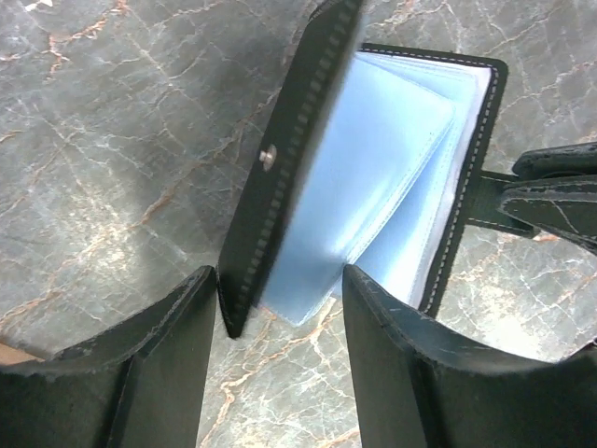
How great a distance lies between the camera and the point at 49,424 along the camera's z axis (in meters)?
0.05

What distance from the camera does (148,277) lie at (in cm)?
17.1

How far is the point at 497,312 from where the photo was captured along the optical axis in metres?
0.23

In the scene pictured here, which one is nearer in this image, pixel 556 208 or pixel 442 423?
pixel 442 423

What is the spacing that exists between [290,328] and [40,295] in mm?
110

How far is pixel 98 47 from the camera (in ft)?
0.49

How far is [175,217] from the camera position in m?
0.17

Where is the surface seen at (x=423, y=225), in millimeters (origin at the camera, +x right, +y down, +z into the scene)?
(46, 1, 151)

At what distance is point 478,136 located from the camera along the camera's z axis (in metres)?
0.15

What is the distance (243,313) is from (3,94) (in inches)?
4.75

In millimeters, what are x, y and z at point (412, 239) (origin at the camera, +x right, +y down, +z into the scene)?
(42, 6, 152)

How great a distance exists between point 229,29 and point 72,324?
13.9 cm

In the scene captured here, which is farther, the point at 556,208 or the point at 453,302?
the point at 453,302

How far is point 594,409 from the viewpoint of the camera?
3.5 cm

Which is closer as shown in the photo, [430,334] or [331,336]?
[430,334]

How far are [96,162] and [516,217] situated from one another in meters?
0.15

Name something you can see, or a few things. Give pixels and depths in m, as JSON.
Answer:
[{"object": "black cover", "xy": [283, 177], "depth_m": 0.115}]

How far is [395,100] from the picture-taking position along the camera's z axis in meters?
0.14
